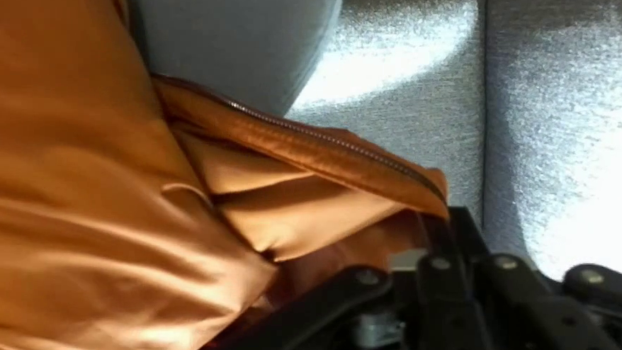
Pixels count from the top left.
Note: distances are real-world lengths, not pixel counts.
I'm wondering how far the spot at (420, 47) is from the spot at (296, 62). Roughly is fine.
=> 21 inches.
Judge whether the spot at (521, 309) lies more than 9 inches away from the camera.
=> No.
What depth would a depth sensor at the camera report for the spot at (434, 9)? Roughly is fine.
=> 29 inches.
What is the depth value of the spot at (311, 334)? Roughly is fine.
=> 4 inches.
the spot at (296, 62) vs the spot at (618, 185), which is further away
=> The spot at (618, 185).
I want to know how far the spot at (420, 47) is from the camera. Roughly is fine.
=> 30 inches.
